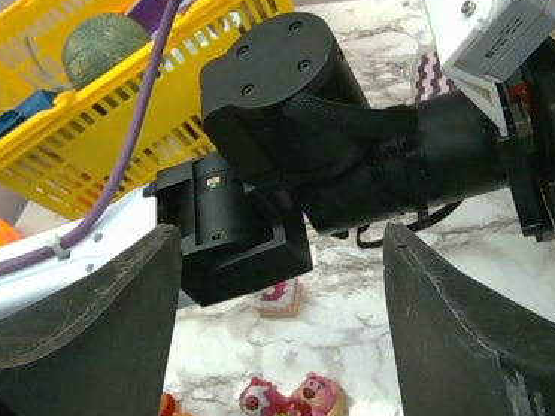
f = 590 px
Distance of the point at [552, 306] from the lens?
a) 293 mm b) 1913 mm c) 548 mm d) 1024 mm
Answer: c
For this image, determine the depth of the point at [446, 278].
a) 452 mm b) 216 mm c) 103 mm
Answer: c
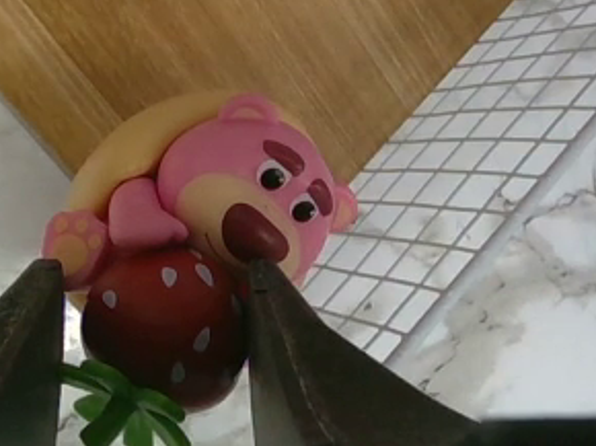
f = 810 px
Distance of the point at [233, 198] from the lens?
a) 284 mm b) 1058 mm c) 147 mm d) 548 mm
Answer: c
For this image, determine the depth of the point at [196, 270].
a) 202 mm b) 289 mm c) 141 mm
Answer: c
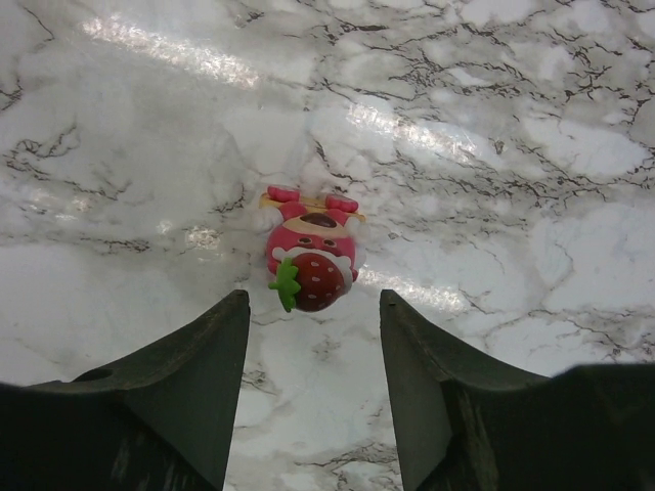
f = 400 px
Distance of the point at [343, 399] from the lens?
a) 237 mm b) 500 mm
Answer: a
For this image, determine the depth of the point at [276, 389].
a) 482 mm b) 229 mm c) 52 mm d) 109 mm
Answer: b
